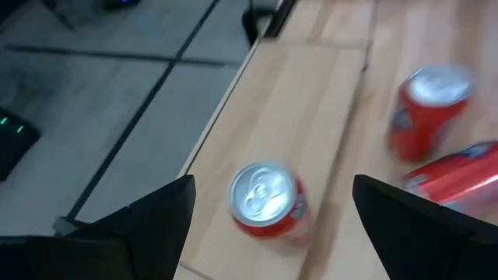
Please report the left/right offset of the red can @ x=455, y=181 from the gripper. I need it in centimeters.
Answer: Right by 19.7 centimeters.
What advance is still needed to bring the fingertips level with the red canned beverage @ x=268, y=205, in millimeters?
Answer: 80 millimeters.
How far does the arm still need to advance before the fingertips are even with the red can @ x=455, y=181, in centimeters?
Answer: 12.8 centimeters.
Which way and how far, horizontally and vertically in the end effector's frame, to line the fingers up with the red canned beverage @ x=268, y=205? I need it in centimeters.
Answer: Right by 0.4 centimeters, down by 6.4 centimeters.
